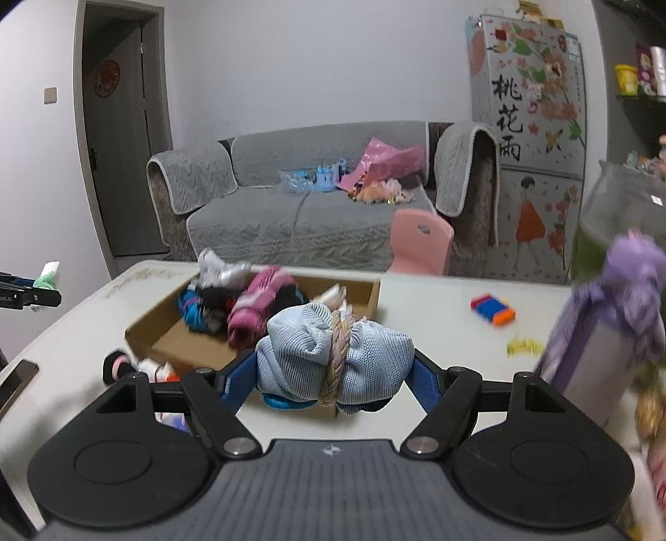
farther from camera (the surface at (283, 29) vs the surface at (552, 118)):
the surface at (283, 29)
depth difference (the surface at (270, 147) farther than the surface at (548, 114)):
0.76 m
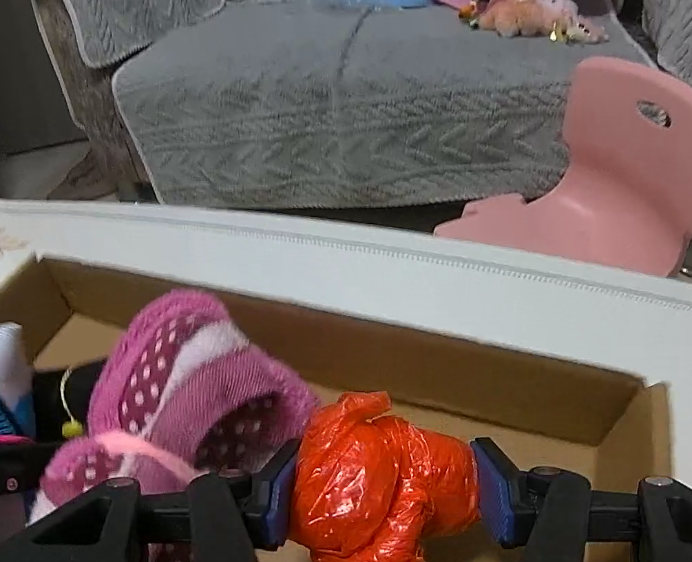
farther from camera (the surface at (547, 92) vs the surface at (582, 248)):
the surface at (547, 92)
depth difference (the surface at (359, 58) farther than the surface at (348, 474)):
0.78 m
